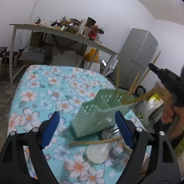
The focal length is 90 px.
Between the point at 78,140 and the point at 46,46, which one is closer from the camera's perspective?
the point at 78,140

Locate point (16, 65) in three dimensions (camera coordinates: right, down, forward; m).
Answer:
(-1.249, -0.445, 0.987)

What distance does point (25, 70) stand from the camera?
830mm

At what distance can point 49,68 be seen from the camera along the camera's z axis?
44.4 cm

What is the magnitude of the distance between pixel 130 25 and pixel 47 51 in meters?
2.28

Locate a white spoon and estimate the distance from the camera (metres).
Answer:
[98, 154], 0.202 metres

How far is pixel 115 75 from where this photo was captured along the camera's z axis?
2.21 meters

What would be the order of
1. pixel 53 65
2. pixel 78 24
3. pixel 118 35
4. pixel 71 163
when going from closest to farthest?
pixel 71 163 < pixel 53 65 < pixel 78 24 < pixel 118 35

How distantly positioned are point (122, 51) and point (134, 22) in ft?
3.52

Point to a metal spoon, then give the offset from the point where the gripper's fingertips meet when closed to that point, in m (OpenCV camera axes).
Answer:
(107,134), offset (0.060, 0.116, 0.142)

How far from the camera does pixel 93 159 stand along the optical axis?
0.18m

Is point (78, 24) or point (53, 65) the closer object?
point (53, 65)

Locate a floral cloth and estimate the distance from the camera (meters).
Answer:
(42, 90), 0.302 meters

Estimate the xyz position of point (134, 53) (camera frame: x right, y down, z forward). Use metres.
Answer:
(1.009, -0.889, 1.741)

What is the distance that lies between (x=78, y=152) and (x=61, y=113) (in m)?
0.14

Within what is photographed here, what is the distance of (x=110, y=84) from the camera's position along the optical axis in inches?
25.20

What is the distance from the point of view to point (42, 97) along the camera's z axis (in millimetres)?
279

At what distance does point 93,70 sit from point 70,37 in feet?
3.50

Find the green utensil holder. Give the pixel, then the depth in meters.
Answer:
(98,117), 0.168 meters

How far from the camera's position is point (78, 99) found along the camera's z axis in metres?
0.37

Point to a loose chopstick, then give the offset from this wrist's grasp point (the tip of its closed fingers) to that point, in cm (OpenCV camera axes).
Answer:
(95, 142), offset (2.0, 11.8, 9.7)

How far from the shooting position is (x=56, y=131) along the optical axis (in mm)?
212
